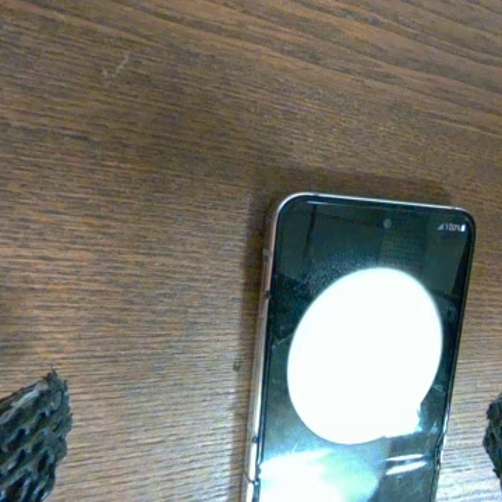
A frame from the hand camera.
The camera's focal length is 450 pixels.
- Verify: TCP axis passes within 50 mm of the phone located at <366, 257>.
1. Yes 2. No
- 1
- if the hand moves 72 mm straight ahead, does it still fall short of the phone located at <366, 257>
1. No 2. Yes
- 1
